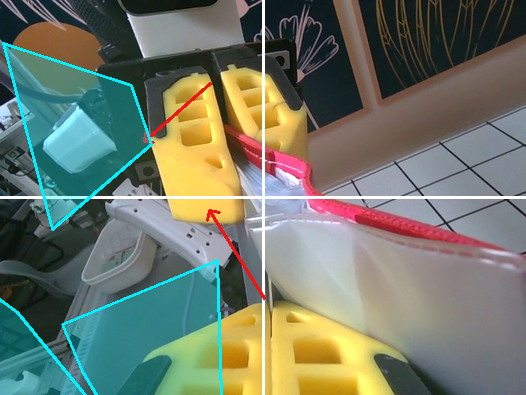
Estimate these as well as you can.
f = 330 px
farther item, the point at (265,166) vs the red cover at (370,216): the point at (265,166)
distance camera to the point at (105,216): 471 mm
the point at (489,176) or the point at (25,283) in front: the point at (489,176)
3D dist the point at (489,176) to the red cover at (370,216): 645 mm
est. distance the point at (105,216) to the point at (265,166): 441 mm
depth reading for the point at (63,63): 600 mm
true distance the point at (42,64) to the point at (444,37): 776 mm
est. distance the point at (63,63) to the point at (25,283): 3032 mm
